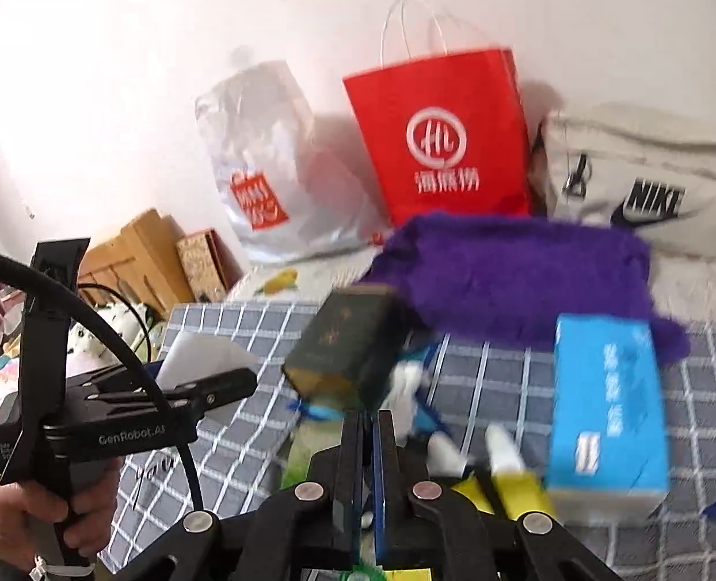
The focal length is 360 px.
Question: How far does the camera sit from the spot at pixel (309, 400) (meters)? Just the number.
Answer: 0.35

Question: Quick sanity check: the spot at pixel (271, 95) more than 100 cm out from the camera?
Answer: no

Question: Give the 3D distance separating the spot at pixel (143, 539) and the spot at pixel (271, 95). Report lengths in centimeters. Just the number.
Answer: 57

